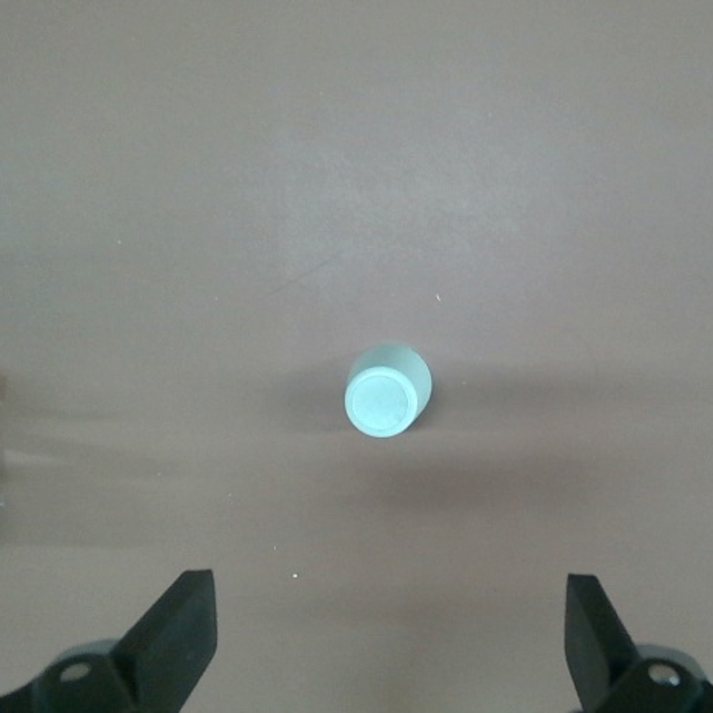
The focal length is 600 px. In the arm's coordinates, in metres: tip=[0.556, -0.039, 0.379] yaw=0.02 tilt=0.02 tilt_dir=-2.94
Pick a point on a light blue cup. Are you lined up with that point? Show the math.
Light blue cup: pixel (390, 384)
Spot straight below the gripper: (426, 395)
Gap right in the image ≈ -0.027 m
Gap up in the image ≈ 0.016 m
Image right, in the arm's axes = (cos(yaw), sin(yaw)) = (cos(0.02), sin(0.02)) = (1.000, 0.020)
Image up, in the arm's axes = (-sin(yaw), cos(yaw)) = (-0.020, 1.000)
Move = gap right × image right + gap up × image up = -0.027 × (1.000, 0.020) + 0.016 × (-0.020, 1.000) = (-0.027, 0.015) m
Goal = tip + move = (0.556, -0.039) + (-0.027, 0.015) = (0.529, -0.024) m
Distance to move = √((-0.027)² + 0.015²) = 0.031 m
Lined up (within 0.02 m)? 0.031 ≥ 0.02, so no
